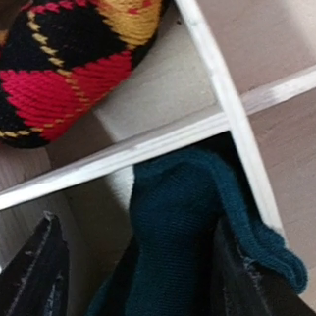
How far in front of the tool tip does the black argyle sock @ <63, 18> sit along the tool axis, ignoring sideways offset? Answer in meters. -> ~0.035m
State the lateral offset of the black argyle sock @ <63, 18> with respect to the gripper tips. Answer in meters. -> Left: 0.021m
